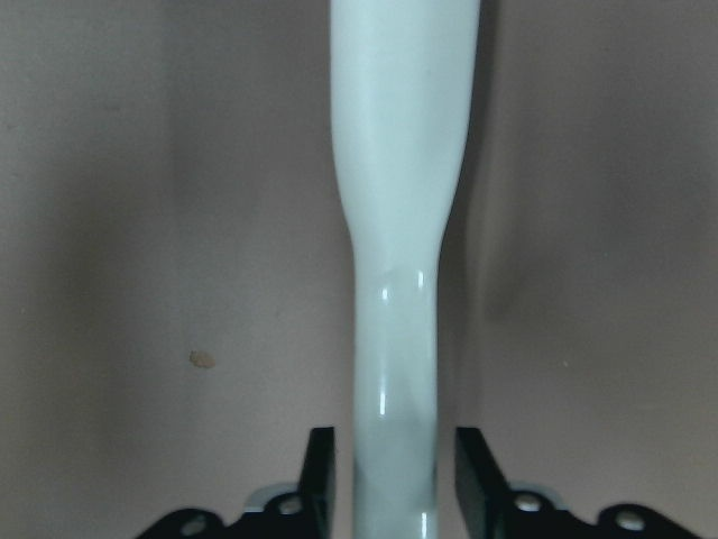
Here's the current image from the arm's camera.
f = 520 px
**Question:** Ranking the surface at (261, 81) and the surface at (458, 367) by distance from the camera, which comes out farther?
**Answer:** the surface at (458, 367)

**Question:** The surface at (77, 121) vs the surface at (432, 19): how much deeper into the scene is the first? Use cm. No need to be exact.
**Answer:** 5 cm

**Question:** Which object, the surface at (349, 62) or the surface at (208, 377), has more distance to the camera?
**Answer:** the surface at (208, 377)

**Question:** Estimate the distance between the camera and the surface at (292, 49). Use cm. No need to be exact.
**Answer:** 18 cm

